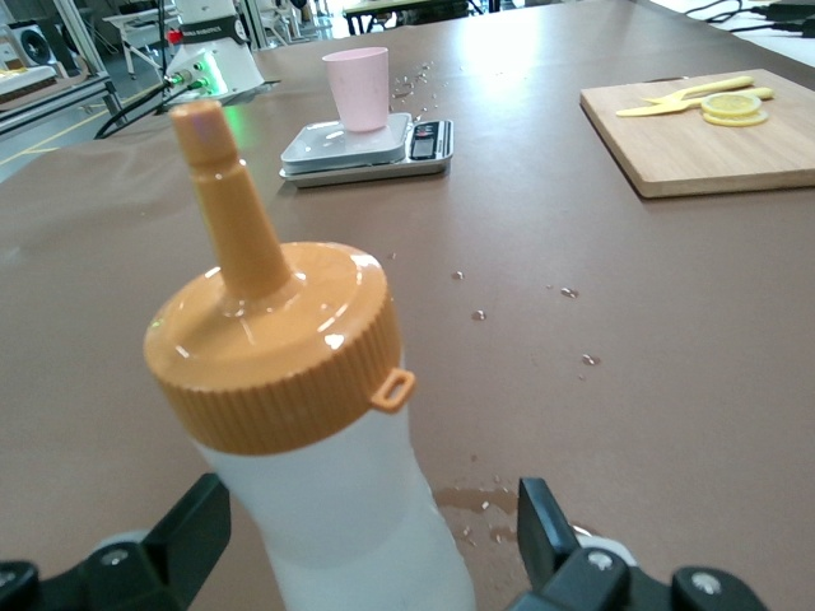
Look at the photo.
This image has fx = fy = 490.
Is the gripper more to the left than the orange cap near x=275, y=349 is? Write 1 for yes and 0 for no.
0
